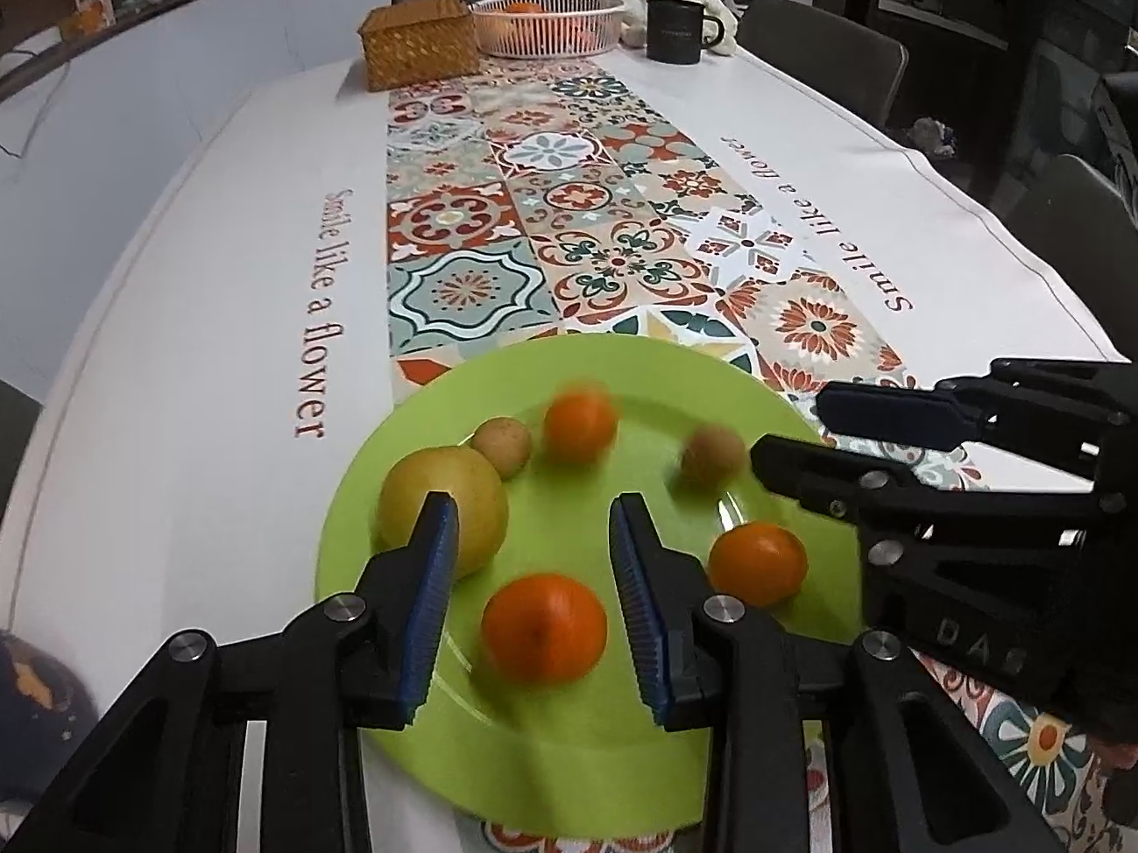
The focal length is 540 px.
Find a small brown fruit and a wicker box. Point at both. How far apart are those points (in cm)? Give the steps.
Small brown fruit: at (501, 444), depth ≈ 21.5 cm
Wicker box: at (417, 39), depth ≈ 60.1 cm
Difference in the image plane ≈ 48.8 cm
Depth difference = 60.1 - 21.5 = 38.6 cm
Straight-line distance = √(difference in the image plane² + depth difference²) = √(48.8² + 38.6²) = 62.2 cm
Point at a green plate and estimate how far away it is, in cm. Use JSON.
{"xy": [583, 740], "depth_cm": 15.1}
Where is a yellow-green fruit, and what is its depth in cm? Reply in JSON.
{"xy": [477, 501], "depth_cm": 18.1}
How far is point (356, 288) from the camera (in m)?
0.337
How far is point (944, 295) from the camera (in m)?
0.308
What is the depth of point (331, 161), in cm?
48.7
